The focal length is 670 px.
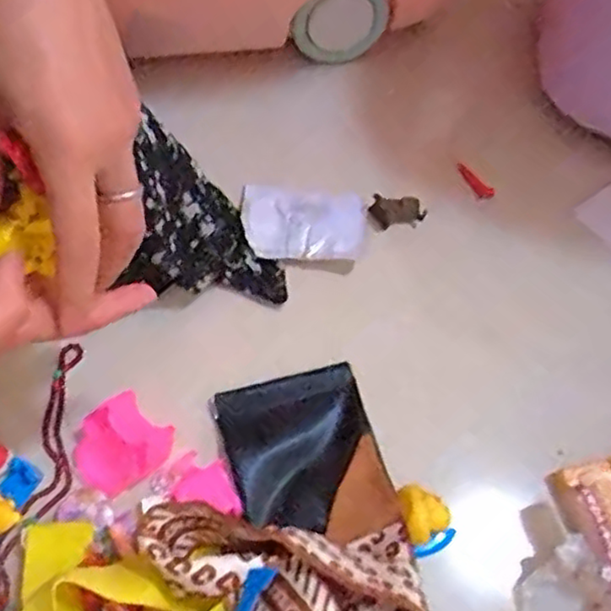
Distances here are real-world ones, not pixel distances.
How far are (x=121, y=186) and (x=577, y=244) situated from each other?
21.81 inches

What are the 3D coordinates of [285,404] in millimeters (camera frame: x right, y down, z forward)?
(-15, 65, 456)

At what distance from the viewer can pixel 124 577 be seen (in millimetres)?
367

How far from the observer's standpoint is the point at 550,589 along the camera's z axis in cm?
42.4

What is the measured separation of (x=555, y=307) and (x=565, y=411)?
162mm

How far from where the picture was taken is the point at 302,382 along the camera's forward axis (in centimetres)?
45.9

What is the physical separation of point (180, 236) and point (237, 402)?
118mm

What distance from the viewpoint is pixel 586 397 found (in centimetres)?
85.2

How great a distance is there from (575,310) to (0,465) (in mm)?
620

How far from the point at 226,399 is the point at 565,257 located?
43.9 cm

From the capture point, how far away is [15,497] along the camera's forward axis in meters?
0.407

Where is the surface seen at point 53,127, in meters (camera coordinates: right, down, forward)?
(-0.099, -0.070, 0.250)

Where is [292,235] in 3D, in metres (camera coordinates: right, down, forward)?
(-0.012, -0.055, 0.514)

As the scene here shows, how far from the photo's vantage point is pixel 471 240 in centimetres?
82.2

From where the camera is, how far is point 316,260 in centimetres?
51.0

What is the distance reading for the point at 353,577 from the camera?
353mm

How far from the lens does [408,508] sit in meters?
0.421
